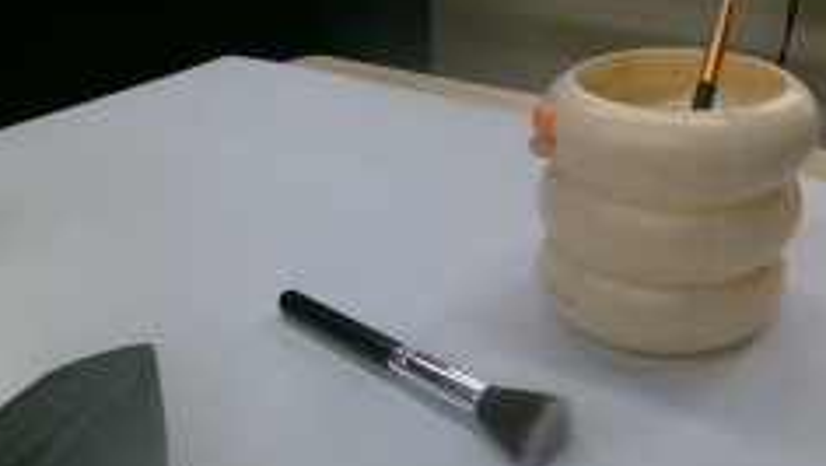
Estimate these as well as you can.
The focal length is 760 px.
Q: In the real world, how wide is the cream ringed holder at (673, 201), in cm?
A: 9.5 centimetres.
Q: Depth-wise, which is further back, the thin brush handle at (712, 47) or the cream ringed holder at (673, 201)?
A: The thin brush handle.
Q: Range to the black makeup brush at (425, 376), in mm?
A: 286 millimetres.
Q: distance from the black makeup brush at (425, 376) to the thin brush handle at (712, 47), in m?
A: 0.176 metres.
